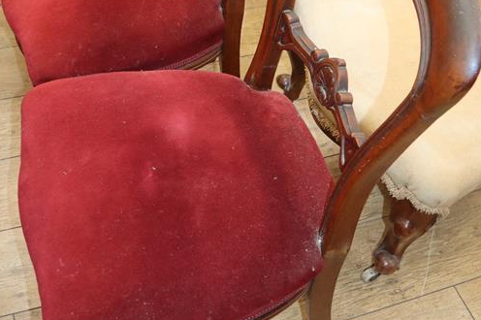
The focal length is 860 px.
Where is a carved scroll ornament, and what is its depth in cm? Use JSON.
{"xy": [324, 81], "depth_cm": 117.1}
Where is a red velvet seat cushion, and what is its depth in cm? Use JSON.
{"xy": [165, 210], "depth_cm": 119.6}
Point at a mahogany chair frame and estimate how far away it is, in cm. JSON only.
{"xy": [328, 77], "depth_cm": 116.2}
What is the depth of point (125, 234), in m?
1.168
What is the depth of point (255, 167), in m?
1.269
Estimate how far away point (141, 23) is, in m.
1.506
